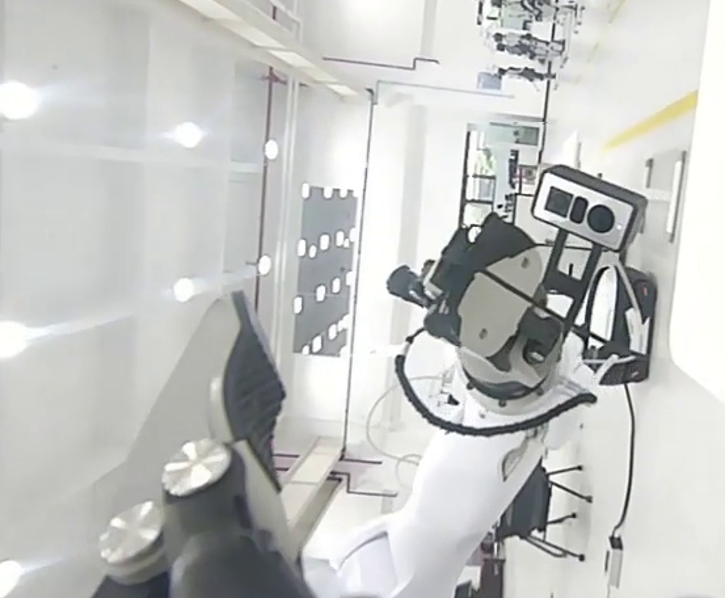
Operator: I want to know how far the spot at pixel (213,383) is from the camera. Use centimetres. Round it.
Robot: 11 centimetres.
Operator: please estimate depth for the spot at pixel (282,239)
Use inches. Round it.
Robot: 329 inches.
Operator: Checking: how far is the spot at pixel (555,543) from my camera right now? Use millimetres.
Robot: 4952 millimetres.
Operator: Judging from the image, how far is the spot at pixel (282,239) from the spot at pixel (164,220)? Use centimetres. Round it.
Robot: 177 centimetres.
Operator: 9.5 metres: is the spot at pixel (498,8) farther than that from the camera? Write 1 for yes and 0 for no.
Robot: 0
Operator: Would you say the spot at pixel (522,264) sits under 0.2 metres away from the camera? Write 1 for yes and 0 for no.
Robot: 0
